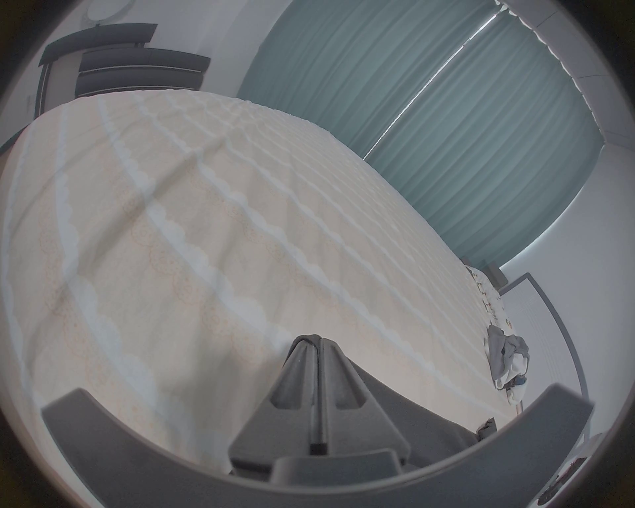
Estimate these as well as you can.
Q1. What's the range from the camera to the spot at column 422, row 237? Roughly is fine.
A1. 57 cm.

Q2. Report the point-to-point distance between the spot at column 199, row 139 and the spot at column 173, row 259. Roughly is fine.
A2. 21 cm.

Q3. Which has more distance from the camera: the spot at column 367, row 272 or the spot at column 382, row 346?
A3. The spot at column 367, row 272.

